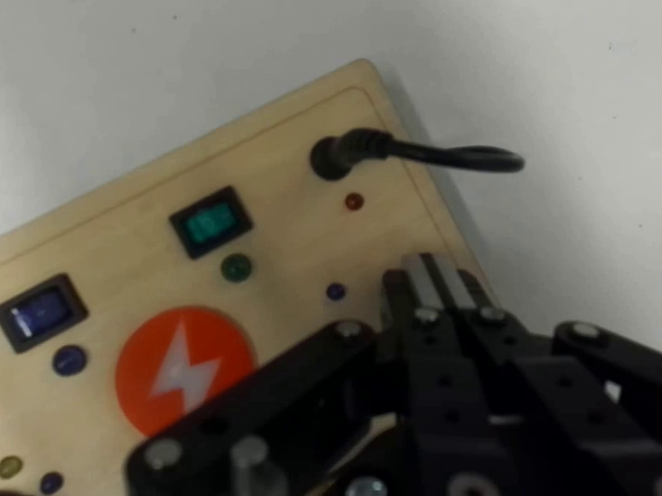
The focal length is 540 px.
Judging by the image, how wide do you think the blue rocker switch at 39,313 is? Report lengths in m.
0.014 metres

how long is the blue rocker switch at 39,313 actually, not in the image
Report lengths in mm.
22 millimetres

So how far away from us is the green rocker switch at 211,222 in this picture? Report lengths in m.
0.161 metres

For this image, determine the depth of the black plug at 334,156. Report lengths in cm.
16.1 centimetres

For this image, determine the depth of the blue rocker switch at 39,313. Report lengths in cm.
15.2 centimetres

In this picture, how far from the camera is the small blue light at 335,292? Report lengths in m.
0.166 metres

